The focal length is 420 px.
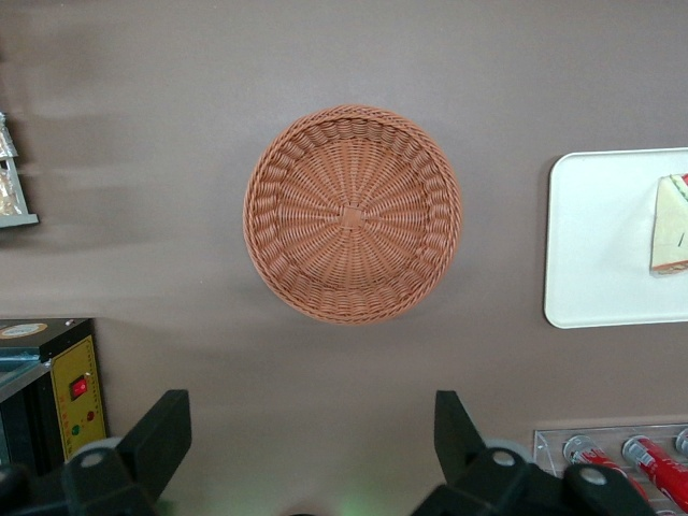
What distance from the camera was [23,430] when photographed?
1.691 feet

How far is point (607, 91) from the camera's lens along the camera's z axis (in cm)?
58.8

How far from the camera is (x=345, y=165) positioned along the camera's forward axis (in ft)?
1.925

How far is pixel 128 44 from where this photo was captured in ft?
1.853

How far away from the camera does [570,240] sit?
2.046 ft

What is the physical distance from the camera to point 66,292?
2.054 feet

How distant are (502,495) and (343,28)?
60.6 cm

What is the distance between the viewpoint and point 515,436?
68.5 cm

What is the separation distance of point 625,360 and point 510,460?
70.2cm

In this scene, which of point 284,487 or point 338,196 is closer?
point 338,196

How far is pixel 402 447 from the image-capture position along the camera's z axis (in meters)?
0.684

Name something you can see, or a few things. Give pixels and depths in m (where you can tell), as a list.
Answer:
- basket (354, 213): 0.601 m
- sandwich (672, 225)
- tray (602, 270): 0.633 m

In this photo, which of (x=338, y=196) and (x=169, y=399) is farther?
(x=338, y=196)

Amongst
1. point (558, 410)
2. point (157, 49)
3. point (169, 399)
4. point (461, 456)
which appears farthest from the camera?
point (558, 410)

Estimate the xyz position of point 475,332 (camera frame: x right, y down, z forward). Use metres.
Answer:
(0.201, 0.108, 0.650)

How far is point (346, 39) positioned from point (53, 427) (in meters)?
0.649

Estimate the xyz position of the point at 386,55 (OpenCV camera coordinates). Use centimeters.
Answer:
(5.5, -28.8, 57.4)

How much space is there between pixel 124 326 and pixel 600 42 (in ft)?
2.644
